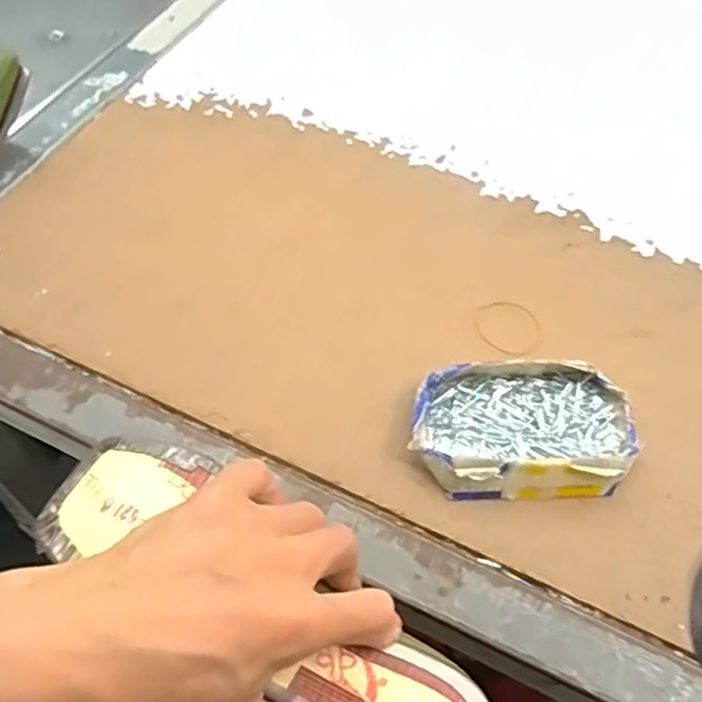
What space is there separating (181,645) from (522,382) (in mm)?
281

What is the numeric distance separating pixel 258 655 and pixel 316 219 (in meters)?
0.36

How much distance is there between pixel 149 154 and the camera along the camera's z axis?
0.57 metres

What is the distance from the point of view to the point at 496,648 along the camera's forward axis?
0.36 metres

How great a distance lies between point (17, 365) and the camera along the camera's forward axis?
440 millimetres

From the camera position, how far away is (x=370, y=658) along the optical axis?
11.50 inches

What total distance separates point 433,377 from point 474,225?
166 mm

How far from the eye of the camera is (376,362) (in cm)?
45.4

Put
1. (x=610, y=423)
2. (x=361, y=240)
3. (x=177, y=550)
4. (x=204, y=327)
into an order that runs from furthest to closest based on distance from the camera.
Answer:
(x=361, y=240)
(x=204, y=327)
(x=610, y=423)
(x=177, y=550)

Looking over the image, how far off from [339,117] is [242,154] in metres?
0.10

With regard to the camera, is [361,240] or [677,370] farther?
[361,240]

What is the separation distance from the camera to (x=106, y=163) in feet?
1.83

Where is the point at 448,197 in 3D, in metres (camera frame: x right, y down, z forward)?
(0.079, -0.124, 0.555)

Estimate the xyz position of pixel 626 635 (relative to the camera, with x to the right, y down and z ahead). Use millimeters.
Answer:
(147, 152, 365)

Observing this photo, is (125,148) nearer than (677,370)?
No

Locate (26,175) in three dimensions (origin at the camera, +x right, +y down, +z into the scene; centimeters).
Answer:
(-25.9, -14.0, 54.6)

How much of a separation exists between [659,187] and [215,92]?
39.3cm

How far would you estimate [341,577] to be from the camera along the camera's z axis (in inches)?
11.64

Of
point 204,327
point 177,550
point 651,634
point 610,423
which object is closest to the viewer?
point 177,550

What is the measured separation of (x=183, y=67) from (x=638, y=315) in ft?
1.49

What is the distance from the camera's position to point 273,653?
0.24 meters

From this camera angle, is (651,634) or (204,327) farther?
(204,327)

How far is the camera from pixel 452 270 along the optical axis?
50.8 cm
